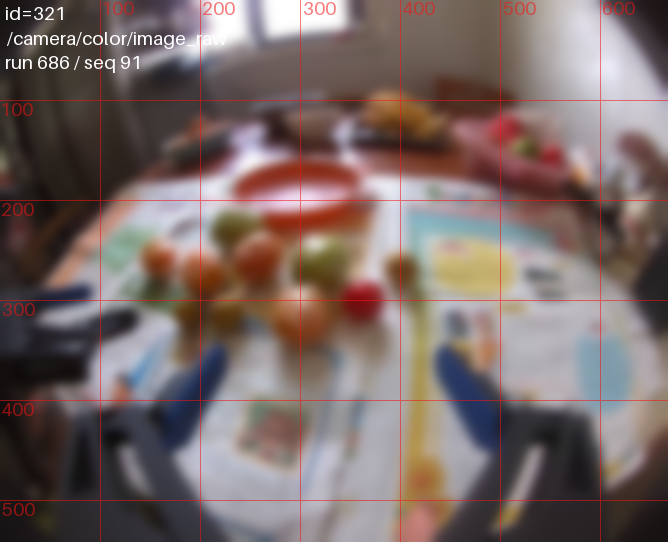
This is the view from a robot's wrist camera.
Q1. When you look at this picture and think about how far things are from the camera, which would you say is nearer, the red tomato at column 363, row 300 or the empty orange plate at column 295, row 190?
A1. red tomato

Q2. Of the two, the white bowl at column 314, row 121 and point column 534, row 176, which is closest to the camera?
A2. point column 534, row 176

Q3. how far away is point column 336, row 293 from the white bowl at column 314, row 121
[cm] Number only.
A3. 36.3

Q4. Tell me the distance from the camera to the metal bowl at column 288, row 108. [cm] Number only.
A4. 47.3

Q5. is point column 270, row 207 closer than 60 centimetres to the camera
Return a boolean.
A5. True

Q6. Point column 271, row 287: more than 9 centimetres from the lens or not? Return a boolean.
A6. True

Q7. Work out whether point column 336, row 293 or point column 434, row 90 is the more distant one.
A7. point column 434, row 90

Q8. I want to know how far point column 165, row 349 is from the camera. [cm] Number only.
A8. 16.4

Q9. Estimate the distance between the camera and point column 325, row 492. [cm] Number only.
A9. 10.0

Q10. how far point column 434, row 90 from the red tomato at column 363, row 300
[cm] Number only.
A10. 134.8

